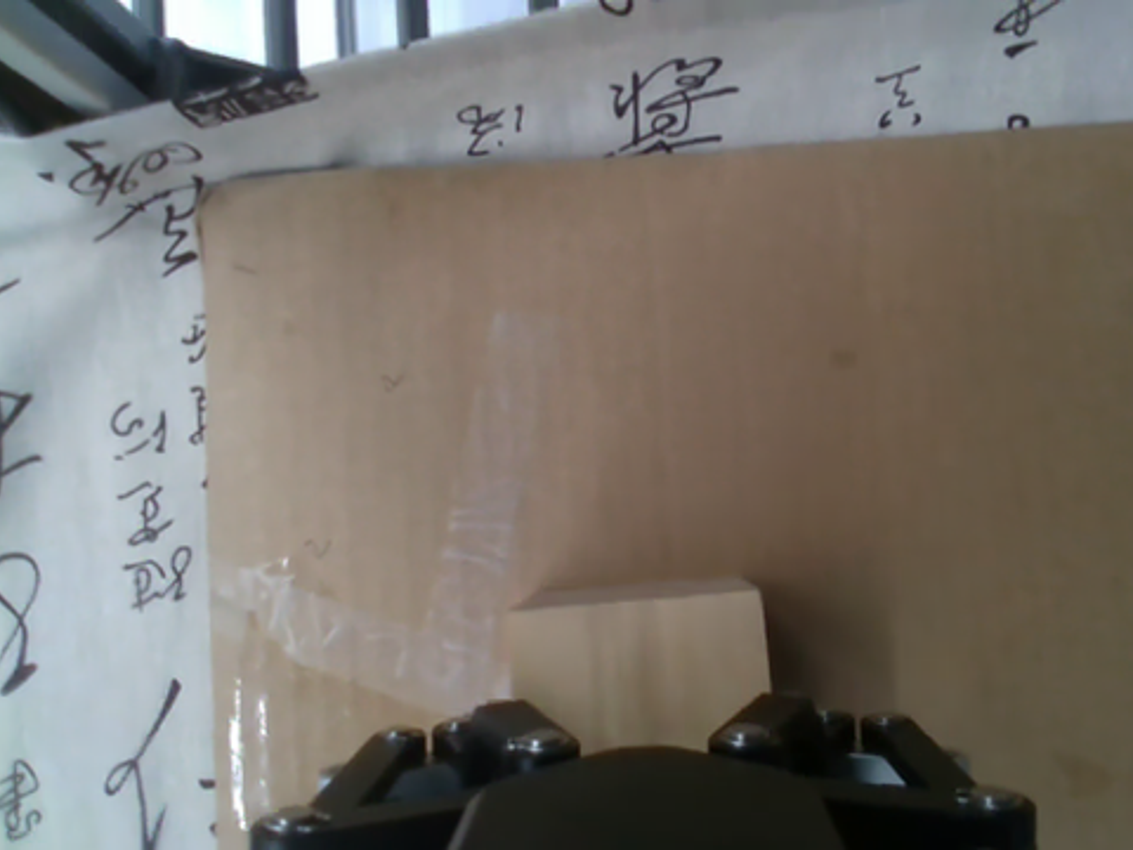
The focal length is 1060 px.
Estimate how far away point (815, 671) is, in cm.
29.5
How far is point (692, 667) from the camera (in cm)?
20.4
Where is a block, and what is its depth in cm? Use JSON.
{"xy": [638, 643], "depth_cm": 20.5}
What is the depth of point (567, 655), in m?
0.205
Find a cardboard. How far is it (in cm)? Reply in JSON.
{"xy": [966, 426], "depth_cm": 30.3}
